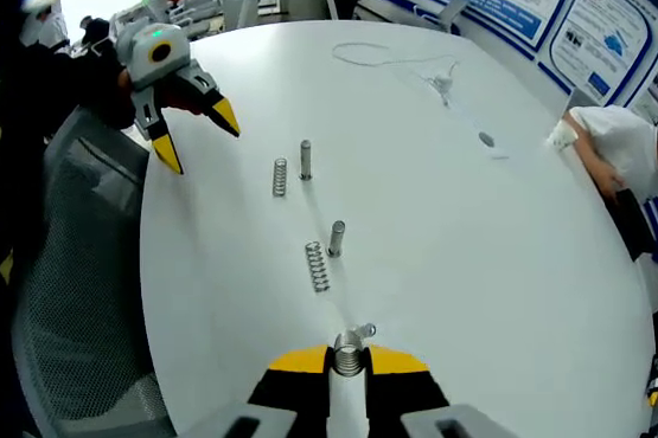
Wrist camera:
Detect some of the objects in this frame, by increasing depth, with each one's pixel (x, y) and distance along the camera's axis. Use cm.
- metal pin: [338, 227]; 21.9 cm
- metal pin: [305, 146]; 25.8 cm

